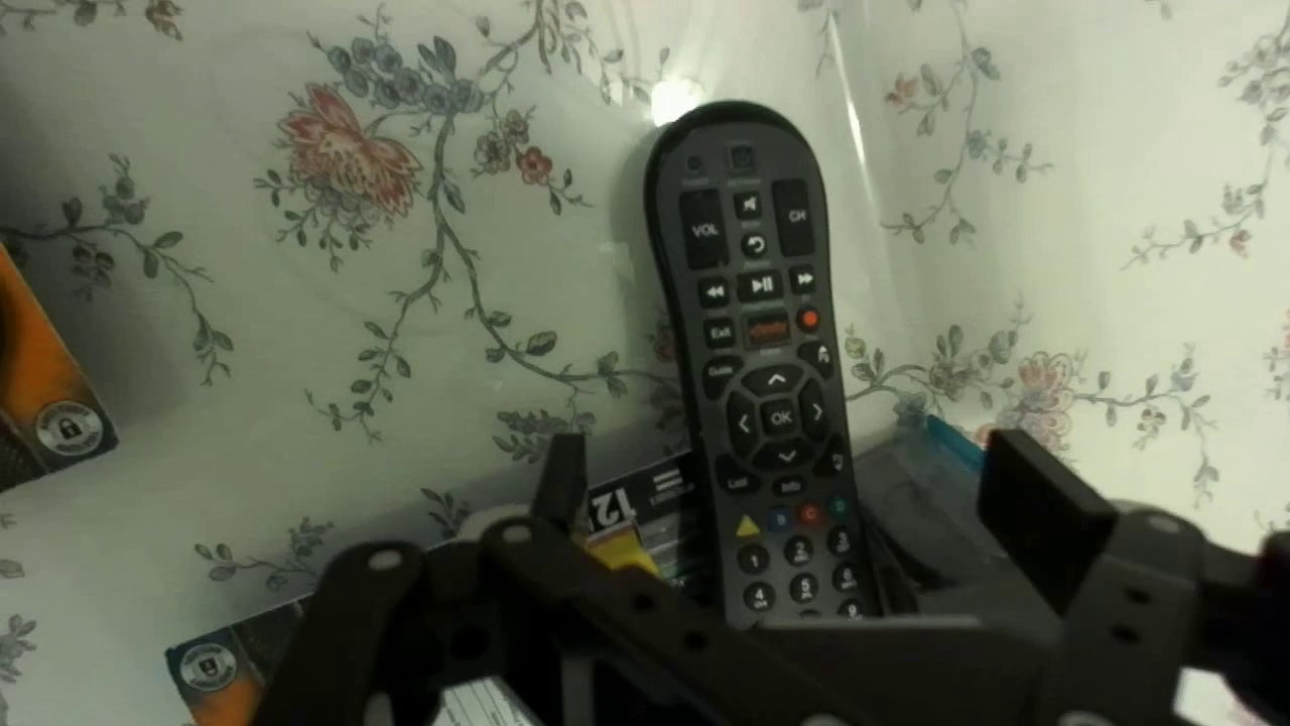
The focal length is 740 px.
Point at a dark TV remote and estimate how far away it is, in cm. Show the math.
Position in the image: (737, 215)
Edge pixels: (680, 375), (836, 354)
Size in the image = sqrt((836 - 680)^2 + (375 - 354)^2) = 157 px
Real size: about 4.5 cm
Distance from the camera = focal length * real size / size in the image = 740 * 4.5 / 157 = 21.2 cm
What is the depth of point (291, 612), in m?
0.203
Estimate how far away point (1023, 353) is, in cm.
25.3
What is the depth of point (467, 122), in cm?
20.9
